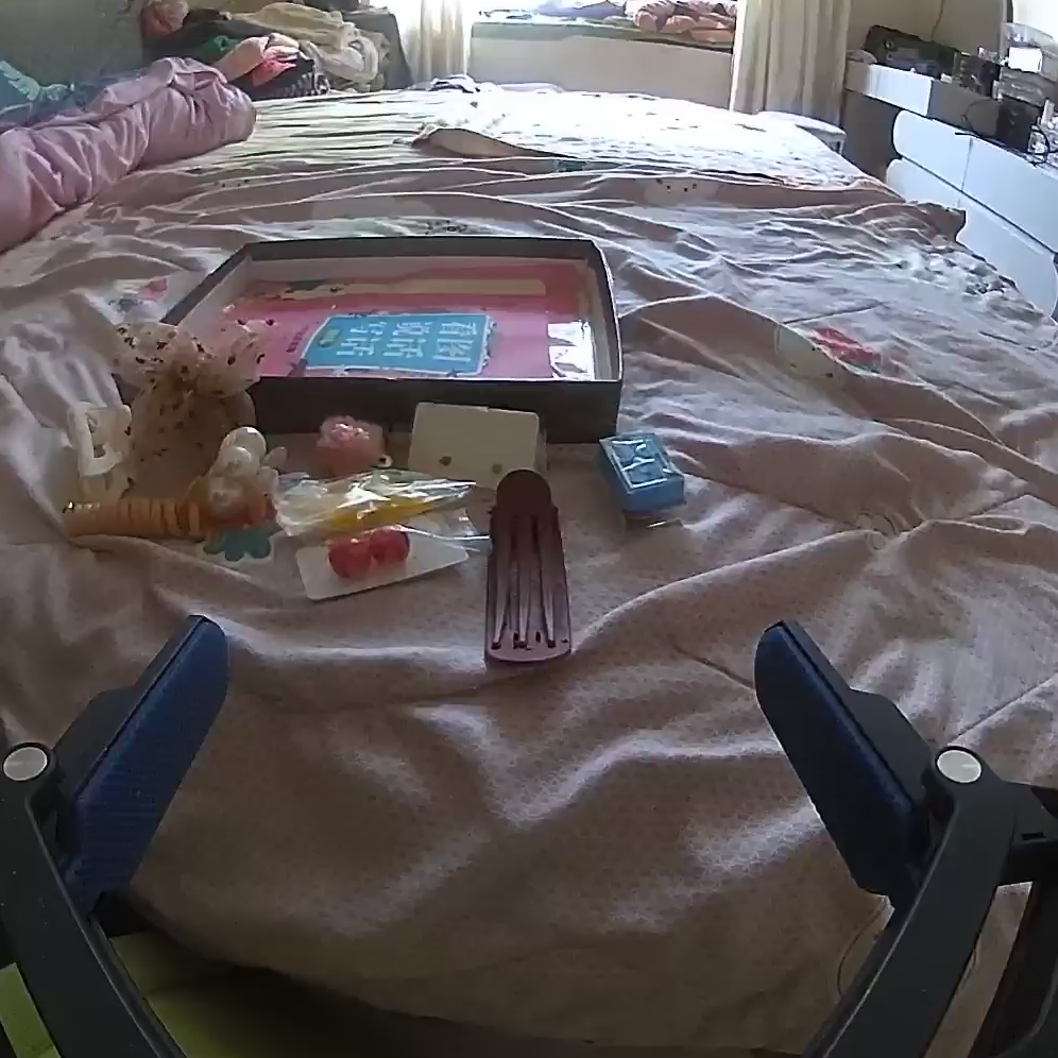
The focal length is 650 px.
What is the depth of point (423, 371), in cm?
41.1
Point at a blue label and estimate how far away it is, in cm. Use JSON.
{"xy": [405, 346], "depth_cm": 43.2}
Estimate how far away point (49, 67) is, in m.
1.417
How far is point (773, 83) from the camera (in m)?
2.304
